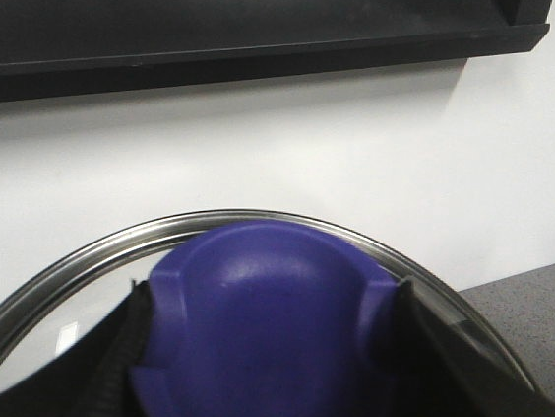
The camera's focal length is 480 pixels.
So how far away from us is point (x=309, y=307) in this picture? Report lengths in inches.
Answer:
4.5 inches
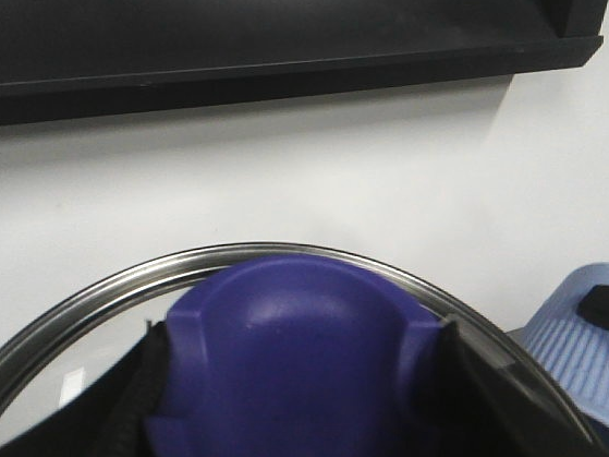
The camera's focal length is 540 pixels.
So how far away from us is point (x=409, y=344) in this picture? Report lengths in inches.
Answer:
4.3 inches
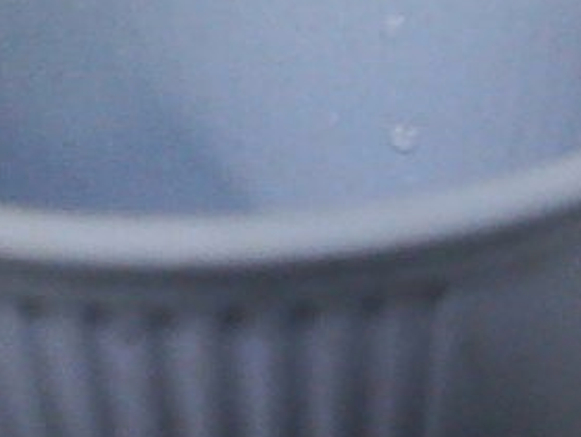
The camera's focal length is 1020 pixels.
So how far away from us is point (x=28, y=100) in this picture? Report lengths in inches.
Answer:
4.2 inches
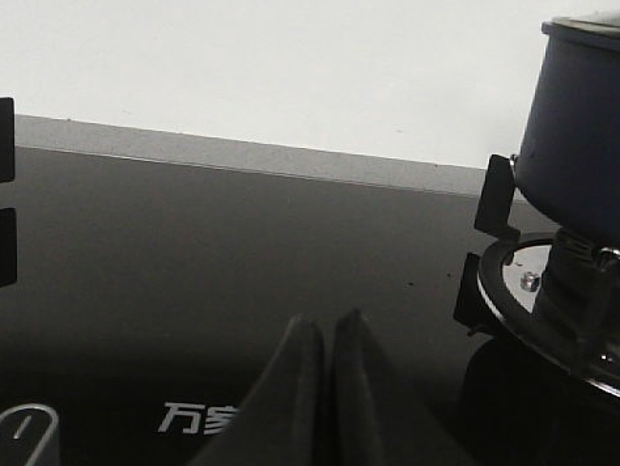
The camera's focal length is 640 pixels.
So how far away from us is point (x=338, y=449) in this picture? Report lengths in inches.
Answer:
3.9 inches
